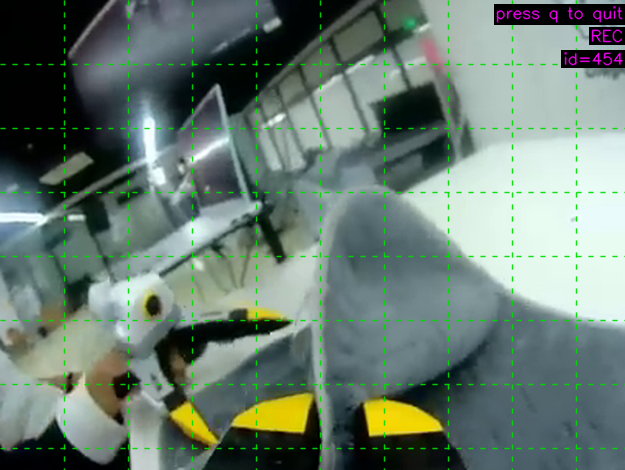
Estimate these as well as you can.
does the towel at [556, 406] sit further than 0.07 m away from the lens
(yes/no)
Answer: yes
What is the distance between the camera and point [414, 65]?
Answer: Its depth is about 3.23 m.
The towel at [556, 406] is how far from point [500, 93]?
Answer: Around 2.67 m.
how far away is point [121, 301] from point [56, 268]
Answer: It's about 4.73 m.
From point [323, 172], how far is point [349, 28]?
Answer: Roughly 2.53 m.
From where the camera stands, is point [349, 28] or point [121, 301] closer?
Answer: I'd say point [121, 301].
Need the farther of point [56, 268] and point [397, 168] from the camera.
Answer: Point [56, 268] is the more distant one.
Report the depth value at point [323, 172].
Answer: I'd say 2.43 m.
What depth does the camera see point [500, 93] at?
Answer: It's roughly 2.10 m from the lens.
